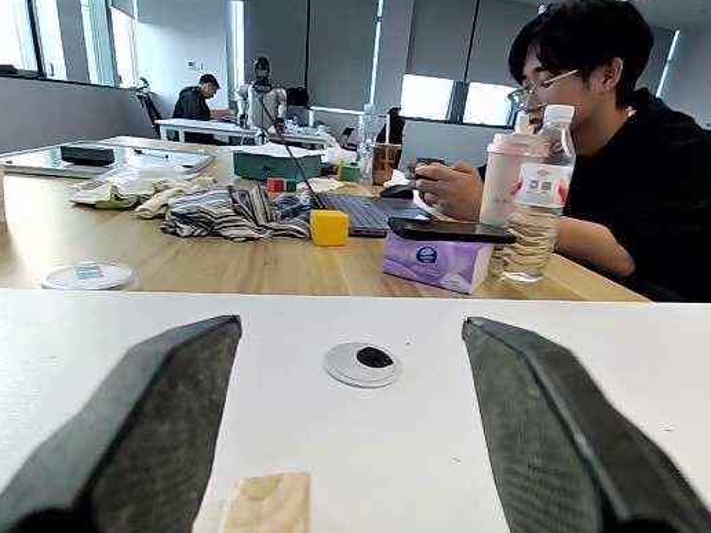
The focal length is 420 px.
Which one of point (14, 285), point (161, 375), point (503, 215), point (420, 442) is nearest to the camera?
point (161, 375)

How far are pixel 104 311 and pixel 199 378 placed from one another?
321 millimetres

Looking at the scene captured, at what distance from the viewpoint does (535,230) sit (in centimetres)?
57.1

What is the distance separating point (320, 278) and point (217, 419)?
434 millimetres

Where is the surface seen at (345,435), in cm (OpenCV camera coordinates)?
(-0.6, 10.1, 24.4)

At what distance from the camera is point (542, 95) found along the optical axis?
830mm

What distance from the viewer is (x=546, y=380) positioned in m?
0.065

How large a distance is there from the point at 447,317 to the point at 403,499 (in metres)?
0.221

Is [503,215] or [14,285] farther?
[503,215]

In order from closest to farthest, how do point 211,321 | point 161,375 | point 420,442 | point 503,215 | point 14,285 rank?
1. point 161,375
2. point 211,321
3. point 420,442
4. point 14,285
5. point 503,215

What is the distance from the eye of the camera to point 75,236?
1.806ft

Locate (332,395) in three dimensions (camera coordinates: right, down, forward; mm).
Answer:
(-15, 88, 276)

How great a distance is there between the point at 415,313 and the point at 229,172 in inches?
36.40

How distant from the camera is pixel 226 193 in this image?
2.214 ft

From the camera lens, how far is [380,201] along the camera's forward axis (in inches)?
37.65

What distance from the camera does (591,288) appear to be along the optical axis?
0.589m

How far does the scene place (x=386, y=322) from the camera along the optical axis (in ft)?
1.246

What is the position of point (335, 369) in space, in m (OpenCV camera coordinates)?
(-0.015, 0.076, 0.302)

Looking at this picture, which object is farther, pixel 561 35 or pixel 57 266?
pixel 561 35

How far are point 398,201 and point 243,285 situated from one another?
59.0 centimetres

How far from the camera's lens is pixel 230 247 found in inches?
22.89

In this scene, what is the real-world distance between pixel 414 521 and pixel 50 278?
0.412 m

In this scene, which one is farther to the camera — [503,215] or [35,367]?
[503,215]
